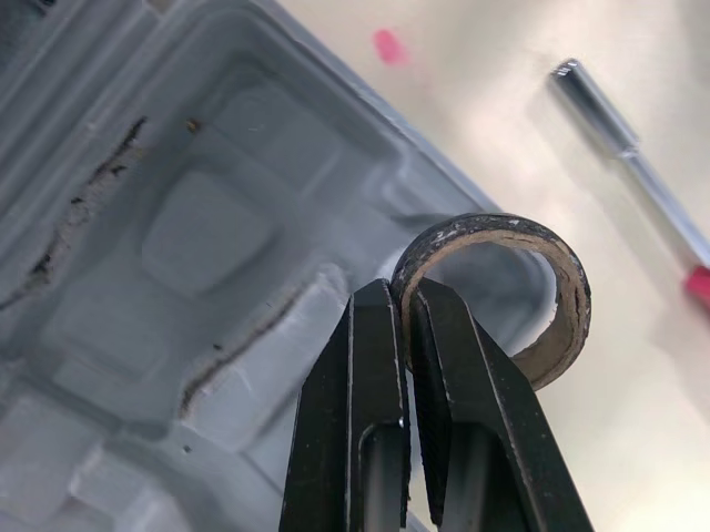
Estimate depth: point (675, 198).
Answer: Its depth is about 0.143 m.
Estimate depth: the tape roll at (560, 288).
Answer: Its depth is about 0.089 m.
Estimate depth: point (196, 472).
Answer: Its depth is about 0.130 m.
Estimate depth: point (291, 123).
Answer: Its depth is about 0.113 m.
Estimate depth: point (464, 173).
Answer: Its depth is about 0.133 m.
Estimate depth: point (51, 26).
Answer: Its depth is about 0.092 m.
